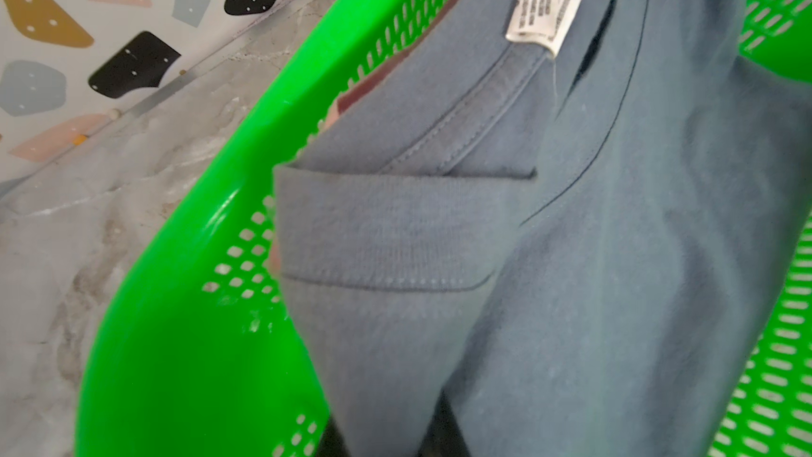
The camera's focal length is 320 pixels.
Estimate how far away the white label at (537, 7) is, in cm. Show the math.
Real size ≈ 2.0 cm
Opposite edges: (516, 0), (573, 20)
Apparent size = sqrt((573 - 516)^2 + (20 - 0)^2) = 60 px
Depth = focal length * real size / apparent size = 320 * 2.0 / 60 = 10.7 cm
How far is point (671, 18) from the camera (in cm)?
15.2
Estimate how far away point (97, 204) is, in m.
0.205
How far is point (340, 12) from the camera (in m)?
0.125
